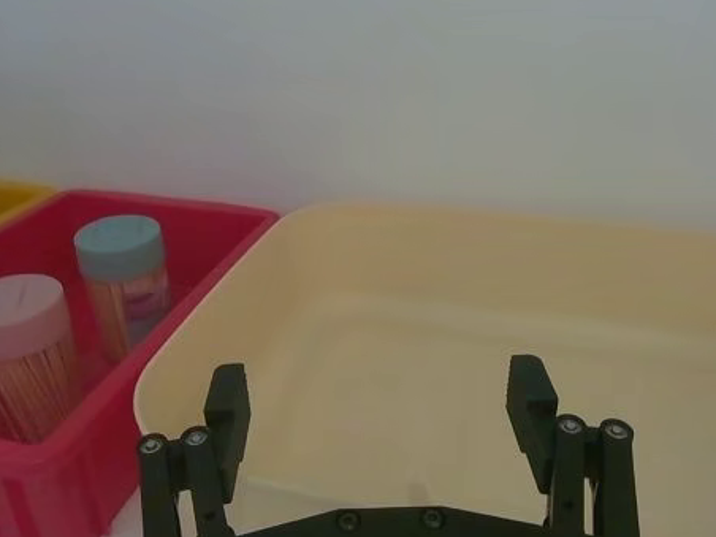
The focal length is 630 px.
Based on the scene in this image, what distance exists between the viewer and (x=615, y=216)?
389mm

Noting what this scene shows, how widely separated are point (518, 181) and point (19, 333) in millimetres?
294

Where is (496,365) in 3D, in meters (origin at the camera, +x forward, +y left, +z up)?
(0.382, -0.084, -0.058)

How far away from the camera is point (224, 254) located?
1.439ft

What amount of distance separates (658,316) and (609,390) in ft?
0.23

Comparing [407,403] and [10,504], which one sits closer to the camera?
[10,504]

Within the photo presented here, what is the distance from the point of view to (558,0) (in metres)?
0.34

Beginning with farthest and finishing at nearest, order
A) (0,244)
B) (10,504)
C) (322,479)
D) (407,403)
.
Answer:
(0,244) → (407,403) → (322,479) → (10,504)

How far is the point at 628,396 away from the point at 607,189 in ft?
0.41

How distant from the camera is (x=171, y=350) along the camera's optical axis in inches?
10.48

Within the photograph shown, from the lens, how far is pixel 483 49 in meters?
0.37

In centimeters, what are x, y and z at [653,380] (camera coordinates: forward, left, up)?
(36.1, -17.0, -6.5)

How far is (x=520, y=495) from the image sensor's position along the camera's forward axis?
299 millimetres

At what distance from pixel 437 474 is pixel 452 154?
198mm

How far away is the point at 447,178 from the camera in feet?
1.34

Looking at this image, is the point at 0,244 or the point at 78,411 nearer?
the point at 78,411

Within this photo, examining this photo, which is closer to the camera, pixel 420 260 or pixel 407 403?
pixel 407 403

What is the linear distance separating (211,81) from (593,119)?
250mm

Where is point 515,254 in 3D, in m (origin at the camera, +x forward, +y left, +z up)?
(0.399, -0.101, 0.009)

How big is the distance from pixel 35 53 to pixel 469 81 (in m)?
0.31

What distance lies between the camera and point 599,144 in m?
0.37

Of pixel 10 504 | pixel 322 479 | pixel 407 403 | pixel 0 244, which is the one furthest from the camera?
pixel 0 244

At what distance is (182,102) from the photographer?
43.2cm
